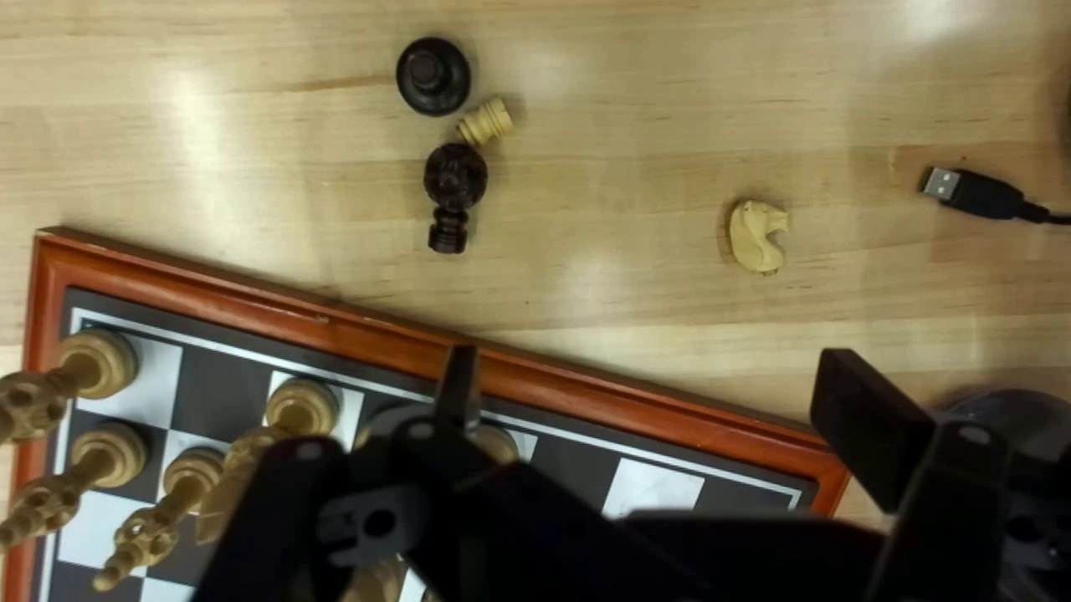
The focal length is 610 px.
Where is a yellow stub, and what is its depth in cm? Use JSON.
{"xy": [485, 123], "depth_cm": 24.9}
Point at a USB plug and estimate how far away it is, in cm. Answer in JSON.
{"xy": [975, 192], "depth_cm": 26.5}
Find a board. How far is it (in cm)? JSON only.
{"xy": [167, 289], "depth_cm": 26.0}
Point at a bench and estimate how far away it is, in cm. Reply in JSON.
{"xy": [635, 99], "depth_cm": 26.0}
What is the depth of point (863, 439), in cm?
13.8
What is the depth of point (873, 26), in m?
0.255
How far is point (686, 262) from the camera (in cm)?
27.8
